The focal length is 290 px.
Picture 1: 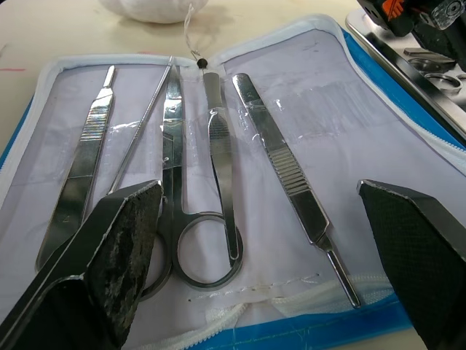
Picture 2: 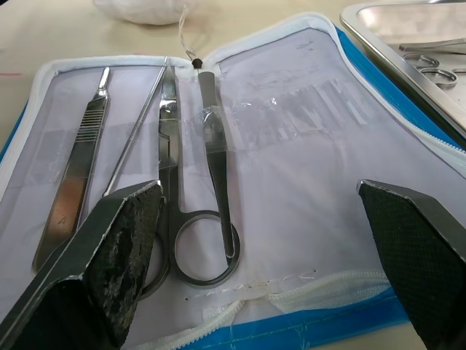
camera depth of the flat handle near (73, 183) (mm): 107
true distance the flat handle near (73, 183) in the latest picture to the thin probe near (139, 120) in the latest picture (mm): 40
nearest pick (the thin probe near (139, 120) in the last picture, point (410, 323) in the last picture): point (410, 323) in the last picture
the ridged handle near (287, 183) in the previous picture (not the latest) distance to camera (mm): 108
